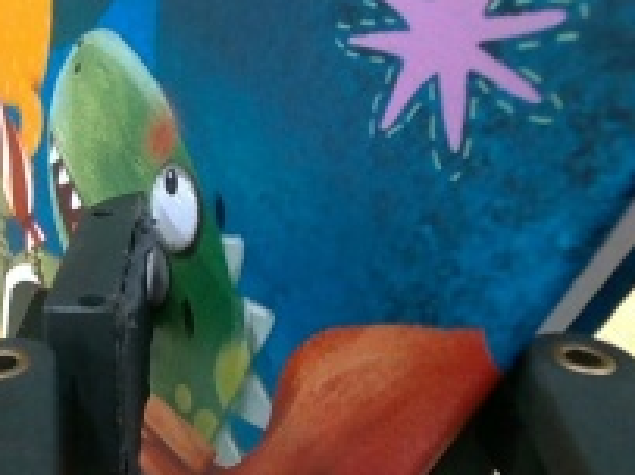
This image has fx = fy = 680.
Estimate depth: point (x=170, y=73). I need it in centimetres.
Around 9.6cm.
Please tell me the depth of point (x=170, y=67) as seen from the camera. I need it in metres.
Around 0.096m.
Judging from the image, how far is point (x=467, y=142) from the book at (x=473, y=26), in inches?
Around 0.8in.
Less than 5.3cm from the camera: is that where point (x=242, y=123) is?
No.
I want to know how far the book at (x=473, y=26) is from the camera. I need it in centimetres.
Around 8.2cm.
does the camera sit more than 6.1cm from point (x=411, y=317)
Yes.
